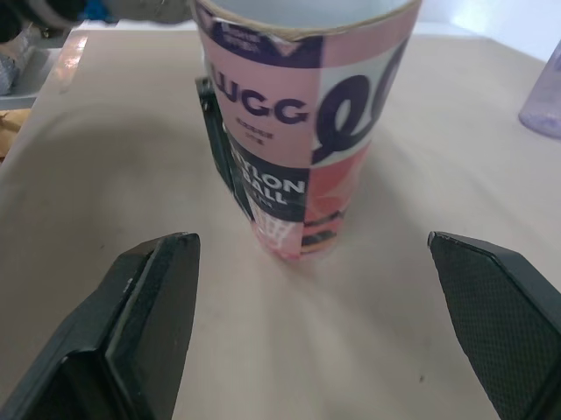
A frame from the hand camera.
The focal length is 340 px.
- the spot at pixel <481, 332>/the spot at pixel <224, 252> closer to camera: spot at pixel <481, 332>
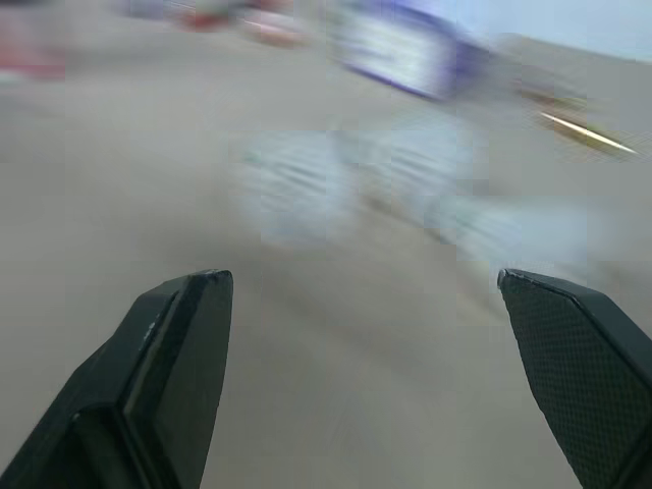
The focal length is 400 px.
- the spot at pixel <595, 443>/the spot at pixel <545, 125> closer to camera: spot at pixel <595, 443>
